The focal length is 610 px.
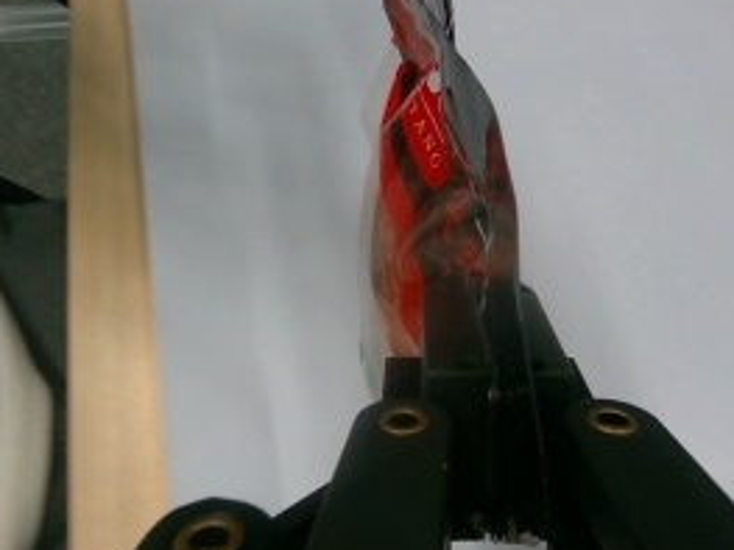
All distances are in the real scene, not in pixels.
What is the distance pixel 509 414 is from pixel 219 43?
1.348 feet

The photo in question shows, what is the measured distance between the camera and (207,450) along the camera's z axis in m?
0.306

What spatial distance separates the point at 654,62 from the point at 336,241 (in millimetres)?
277

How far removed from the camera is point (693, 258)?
0.362 metres

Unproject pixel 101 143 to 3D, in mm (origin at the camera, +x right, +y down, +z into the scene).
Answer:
(-172, -85, 412)

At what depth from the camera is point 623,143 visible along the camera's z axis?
40.1 centimetres

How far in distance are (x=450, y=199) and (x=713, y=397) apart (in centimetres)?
28.2

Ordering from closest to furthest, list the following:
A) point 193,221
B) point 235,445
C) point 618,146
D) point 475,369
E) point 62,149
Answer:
point 475,369 < point 235,445 < point 193,221 < point 618,146 < point 62,149

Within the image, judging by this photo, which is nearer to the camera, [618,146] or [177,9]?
[618,146]

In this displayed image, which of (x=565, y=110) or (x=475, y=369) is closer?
(x=475, y=369)

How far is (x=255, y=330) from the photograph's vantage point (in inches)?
13.22

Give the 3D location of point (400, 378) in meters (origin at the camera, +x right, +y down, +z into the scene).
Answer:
(0.005, 0.016, 0.092)

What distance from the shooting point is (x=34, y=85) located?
3.877ft

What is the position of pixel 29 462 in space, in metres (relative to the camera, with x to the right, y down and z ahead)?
(-0.181, 0.101, 0.335)

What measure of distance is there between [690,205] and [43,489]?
419mm

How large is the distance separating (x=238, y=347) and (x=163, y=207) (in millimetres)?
101

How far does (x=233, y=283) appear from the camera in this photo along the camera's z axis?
0.348m

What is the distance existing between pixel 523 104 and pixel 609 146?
0.214 ft

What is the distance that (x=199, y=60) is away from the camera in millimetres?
423

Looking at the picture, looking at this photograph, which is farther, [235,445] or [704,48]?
[704,48]

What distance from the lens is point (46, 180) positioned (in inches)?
42.64

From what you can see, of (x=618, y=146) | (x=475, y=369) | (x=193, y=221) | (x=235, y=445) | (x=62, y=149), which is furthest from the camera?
(x=62, y=149)

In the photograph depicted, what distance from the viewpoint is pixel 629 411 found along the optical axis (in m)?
0.073
